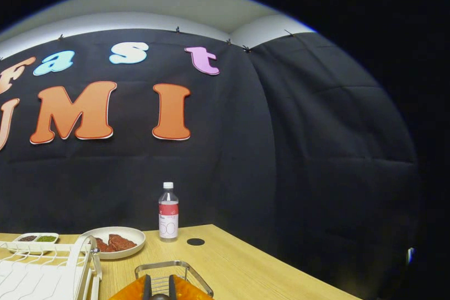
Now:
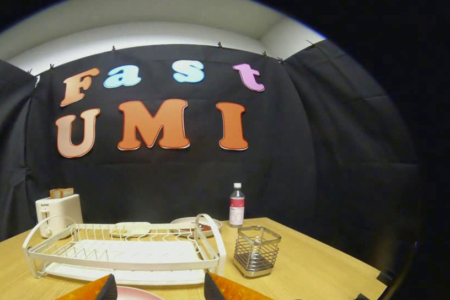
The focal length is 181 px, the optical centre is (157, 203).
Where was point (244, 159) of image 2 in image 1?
[184, 152]
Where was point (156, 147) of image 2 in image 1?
[72, 138]
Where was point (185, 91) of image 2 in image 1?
[118, 73]
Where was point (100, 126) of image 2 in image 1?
[16, 117]
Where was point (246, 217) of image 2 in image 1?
[183, 225]
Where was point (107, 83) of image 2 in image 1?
[37, 71]
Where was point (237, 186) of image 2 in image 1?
[168, 186]
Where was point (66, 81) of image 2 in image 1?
[2, 72]
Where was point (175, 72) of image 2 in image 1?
[113, 54]
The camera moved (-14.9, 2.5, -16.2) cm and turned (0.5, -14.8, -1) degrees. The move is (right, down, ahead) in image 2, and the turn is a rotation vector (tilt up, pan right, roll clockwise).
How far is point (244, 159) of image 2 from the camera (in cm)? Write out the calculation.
Match in image 1: (184, 152)
Lens distortion: too large to triangulate
Depth by eye ≈ 77.5 cm
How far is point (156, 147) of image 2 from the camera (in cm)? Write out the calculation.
Match in image 1: (72, 138)
Lens distortion: too large to triangulate
Depth by eye ≈ 80.6 cm
